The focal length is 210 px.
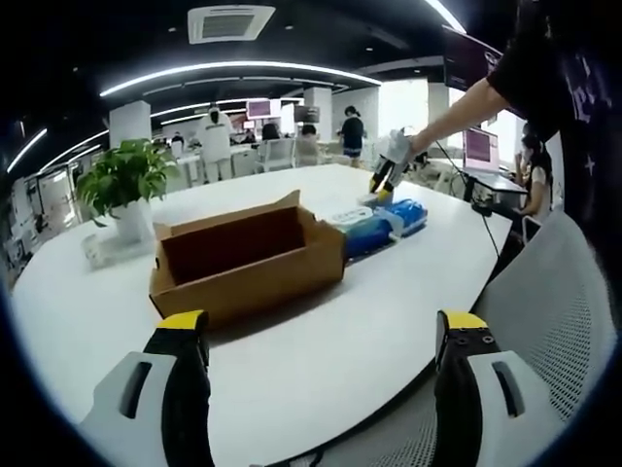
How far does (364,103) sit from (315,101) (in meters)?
1.576

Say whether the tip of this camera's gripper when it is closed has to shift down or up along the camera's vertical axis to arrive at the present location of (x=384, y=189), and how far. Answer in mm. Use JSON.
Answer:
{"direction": "up", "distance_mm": 145}

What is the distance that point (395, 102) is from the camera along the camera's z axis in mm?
4714

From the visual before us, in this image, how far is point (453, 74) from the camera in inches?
23.36

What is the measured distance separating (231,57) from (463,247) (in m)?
4.769

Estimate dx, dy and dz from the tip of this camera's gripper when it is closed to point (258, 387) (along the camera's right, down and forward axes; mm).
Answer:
(-67, 134, 47)

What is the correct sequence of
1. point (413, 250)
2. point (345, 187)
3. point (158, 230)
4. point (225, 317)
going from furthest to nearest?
point (345, 187), point (413, 250), point (158, 230), point (225, 317)

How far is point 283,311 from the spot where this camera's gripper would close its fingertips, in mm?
185

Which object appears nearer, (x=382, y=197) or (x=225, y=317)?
(x=225, y=317)

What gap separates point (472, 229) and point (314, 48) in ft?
15.172

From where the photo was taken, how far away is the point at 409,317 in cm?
26.1

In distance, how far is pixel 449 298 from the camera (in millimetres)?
284

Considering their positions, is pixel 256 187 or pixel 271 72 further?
pixel 271 72

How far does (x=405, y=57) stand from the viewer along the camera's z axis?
3130mm

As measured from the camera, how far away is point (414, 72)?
3.817m

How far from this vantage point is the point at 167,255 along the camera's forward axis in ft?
0.973

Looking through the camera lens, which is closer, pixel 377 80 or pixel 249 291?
pixel 249 291

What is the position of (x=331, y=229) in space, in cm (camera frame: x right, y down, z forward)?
(2.0, 0.7, 33.7)

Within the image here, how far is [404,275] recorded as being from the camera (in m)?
0.349

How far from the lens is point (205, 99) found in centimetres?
481.6

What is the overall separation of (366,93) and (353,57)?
1.767m

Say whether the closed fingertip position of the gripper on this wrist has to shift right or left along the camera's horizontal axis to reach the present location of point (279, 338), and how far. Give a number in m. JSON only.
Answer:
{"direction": "left", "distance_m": 0.051}

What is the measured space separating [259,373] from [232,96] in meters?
7.168

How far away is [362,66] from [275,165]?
3.915 meters

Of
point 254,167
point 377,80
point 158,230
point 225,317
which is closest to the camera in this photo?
point 225,317

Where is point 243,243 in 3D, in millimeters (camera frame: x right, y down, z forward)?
(-147, 36, 379)

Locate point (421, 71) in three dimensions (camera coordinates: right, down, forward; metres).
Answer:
(2.587, -3.897, 3.676)
